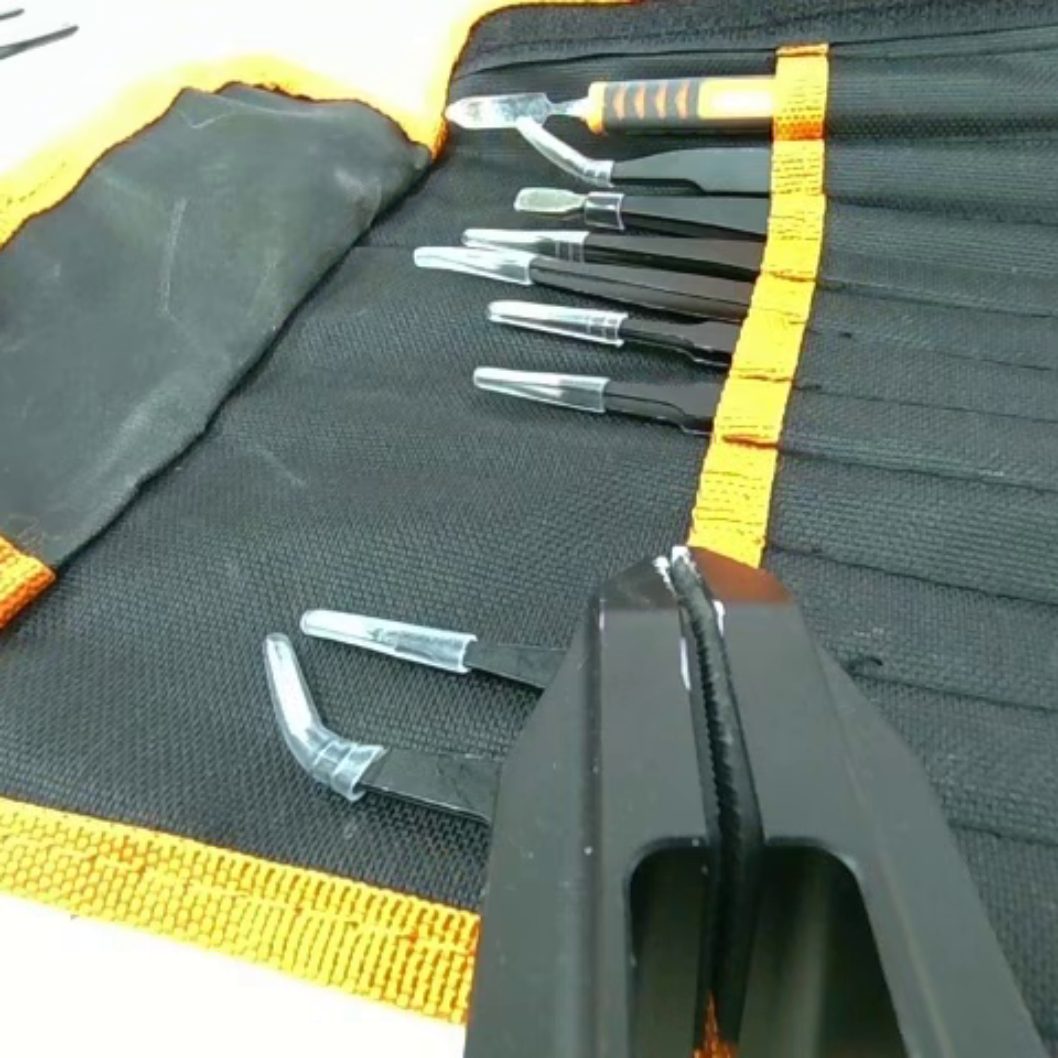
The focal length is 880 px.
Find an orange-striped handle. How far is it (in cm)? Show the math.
Pixel: (682, 104)
Edges: (594, 104), (772, 104)
Size in the image = 772 − 594 = 178 px
Actual size ≈ 3.8 cm
Depth = focal length × actual size / size in the image = 880 × 3.8 / 178 = 18.8 cm
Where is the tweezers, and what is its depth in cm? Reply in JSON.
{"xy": [666, 292], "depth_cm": 15.6}
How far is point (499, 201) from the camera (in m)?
0.186
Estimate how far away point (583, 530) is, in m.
0.123
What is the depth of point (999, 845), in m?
0.089
